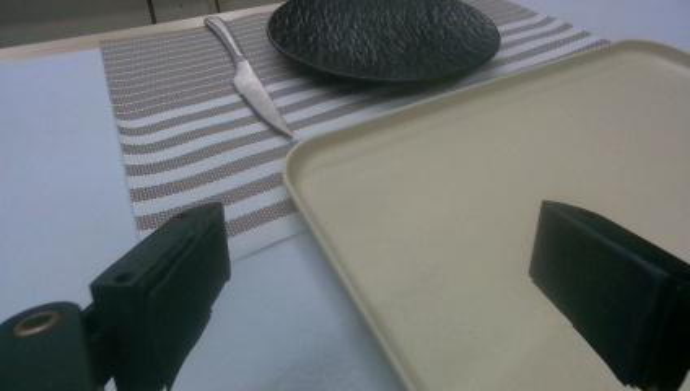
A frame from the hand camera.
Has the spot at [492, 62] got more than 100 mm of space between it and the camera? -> yes
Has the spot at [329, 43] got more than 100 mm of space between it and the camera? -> yes
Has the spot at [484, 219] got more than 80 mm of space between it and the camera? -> yes
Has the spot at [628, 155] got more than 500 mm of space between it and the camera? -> no
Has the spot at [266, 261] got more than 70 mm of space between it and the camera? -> yes
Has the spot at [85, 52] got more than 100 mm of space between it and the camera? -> yes
